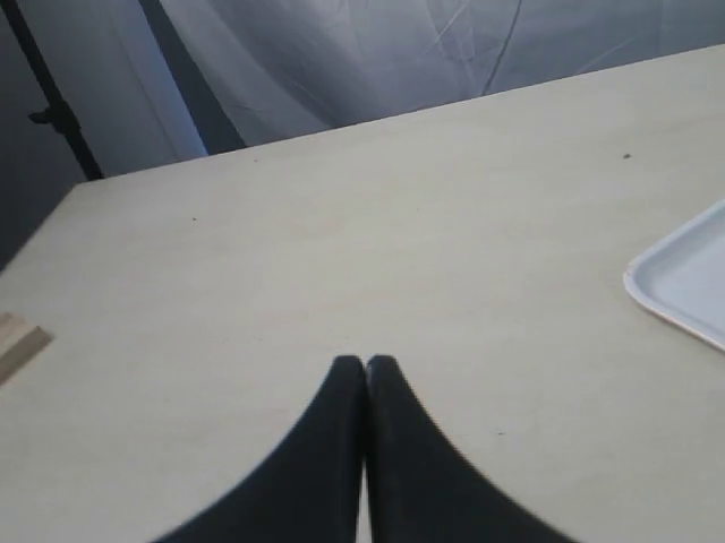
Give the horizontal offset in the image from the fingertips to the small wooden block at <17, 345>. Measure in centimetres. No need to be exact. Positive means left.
26

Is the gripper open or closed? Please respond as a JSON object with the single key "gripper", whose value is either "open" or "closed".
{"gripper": "closed"}

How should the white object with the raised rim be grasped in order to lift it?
It should be gripped by its raised rim and kept level as it is lifted.

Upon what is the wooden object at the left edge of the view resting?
On the table

